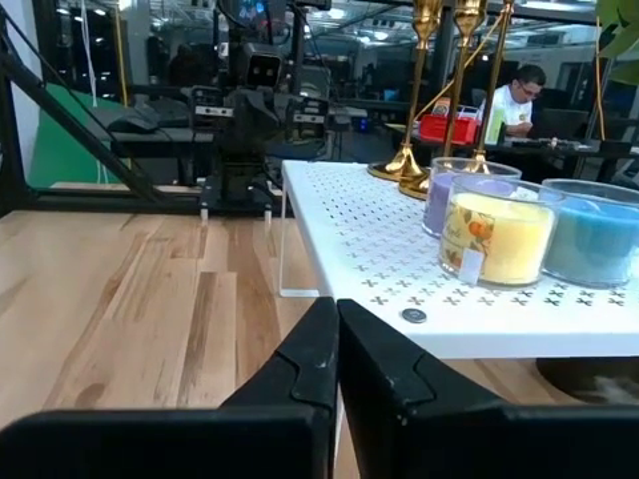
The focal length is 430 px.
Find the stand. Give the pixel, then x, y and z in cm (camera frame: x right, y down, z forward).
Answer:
(366, 246), at (2.6, 0.4, 24.0)

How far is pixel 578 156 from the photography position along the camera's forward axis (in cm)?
306.1

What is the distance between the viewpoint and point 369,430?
0.249 feet

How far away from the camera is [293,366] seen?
6.9cm

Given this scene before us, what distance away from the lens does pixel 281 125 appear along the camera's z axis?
1.854 feet

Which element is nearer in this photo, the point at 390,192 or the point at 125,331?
the point at 390,192

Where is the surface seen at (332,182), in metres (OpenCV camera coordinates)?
(0.010, -0.048, 0.368)

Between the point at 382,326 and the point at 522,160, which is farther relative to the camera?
the point at 522,160

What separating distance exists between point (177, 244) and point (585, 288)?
529mm

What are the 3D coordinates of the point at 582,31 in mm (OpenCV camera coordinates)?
(2026, -1608, 3396)

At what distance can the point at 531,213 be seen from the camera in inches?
7.49

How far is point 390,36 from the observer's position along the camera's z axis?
141.79 inches

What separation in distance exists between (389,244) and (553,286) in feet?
0.28

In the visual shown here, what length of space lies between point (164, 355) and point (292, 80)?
15.65 inches

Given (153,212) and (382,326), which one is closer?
(382,326)

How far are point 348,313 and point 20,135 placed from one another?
0.78 meters

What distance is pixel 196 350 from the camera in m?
0.39

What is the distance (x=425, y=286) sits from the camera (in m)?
0.20
